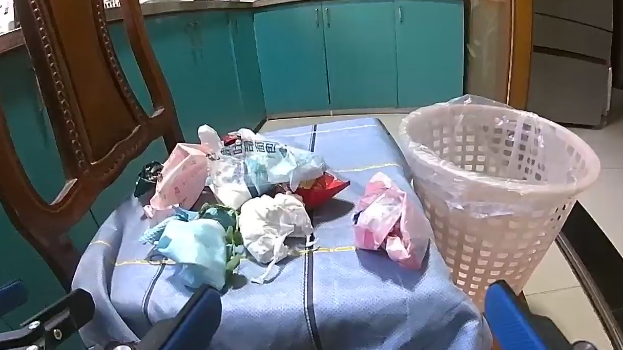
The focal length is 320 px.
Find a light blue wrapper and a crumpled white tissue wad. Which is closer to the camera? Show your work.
Light blue wrapper: pixel (194, 246), depth ≈ 24.8 cm
Crumpled white tissue wad: pixel (276, 226), depth ≈ 28.8 cm
Depths: 24.8 < 28.8
Closer: light blue wrapper
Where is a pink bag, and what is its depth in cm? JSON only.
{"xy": [390, 221], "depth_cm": 24.8}
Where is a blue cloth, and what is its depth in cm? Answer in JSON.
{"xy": [359, 313], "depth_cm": 24.0}
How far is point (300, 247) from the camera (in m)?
0.303
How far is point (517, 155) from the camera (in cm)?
49.0
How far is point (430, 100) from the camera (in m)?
1.891
